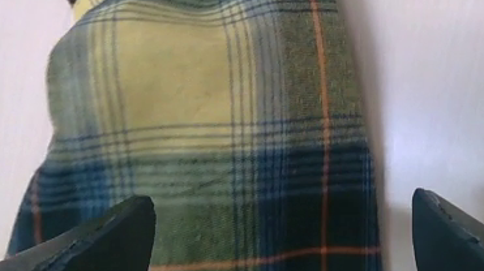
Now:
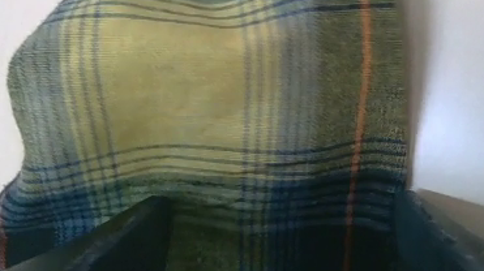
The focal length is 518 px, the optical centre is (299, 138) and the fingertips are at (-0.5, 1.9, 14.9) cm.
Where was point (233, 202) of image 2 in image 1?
[225, 175]
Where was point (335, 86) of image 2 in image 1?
[299, 67]
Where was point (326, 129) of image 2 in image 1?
[296, 102]
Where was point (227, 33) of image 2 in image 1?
[213, 30]
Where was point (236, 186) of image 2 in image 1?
[227, 160]
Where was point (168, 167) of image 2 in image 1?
[171, 147]
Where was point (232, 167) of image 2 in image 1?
[223, 140]
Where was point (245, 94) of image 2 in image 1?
[230, 74]
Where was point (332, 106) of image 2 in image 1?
[298, 83]
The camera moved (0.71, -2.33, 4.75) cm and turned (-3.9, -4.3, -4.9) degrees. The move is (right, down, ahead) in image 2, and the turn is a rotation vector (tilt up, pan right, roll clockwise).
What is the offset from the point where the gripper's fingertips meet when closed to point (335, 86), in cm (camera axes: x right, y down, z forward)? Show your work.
Match in image 1: (299, 67)
Lens distortion: small
With the camera's turn undone = (299, 67) rotated by (3.9, 4.3, 4.9) degrees = (346, 32)
Disparity in y = 32 - 86 = -54 px
Pixels from centre = 32 - 138 = -106 px
Depth = (focal length * move down - pixels from centre * move ahead) / disparity = (518 * (-2.33) - (-106) * 4.75) / (-54) = (-1206.94 - (-503.5)) / (-54) = -703.44 / (-54) = 13.0 cm
Right of the camera = (x - centre x) * depth / focal length = (335 - 299) * 13.0 / 518 = 0.9 cm
Down from the camera = (y - centre y) * depth / focal length = (86 - 138) * 13.0 / 518 = -1.3 cm
Offset = (right, down, depth) - fingertips = (0.9, -1.3, 13.0) - (-0.5, 1.9, 14.9) = (1.4, -3.2, -1.9) cm
Would closing now pinch that exact spot? no
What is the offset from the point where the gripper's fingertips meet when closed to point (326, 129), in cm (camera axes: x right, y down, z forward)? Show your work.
Match in image 1: (296, 102)
Lens distortion: small
With the camera's turn undone = (296, 102) rotated by (3.9, 4.3, 4.9) degrees = (340, 68)
Disparity in y = 68 - 129 = -61 px
Pixels from centre = 68 - 138 = -70 px
Depth = (focal length * move down - pixels from centre * move ahead) / disparity = (518 * (-2.33) - (-70) * 4.75) / (-61) = (-1206.94 - (-332.5)) / (-61) = -874.44 / (-61) = 14.3 cm
Right of the camera = (x - centre x) * depth / focal length = (326 - 299) * 14.3 / 518 = 0.7 cm
Down from the camera = (y - centre y) * depth / focal length = (129 - 138) * 14.3 / 518 = -0.2 cm
Offset = (right, down, depth) - fingertips = (0.7, -0.2, 14.3) - (-0.5, 1.9, 14.9) = (1.2, -2.1, -0.6) cm
Would closing now pinch that exact spot? maybe
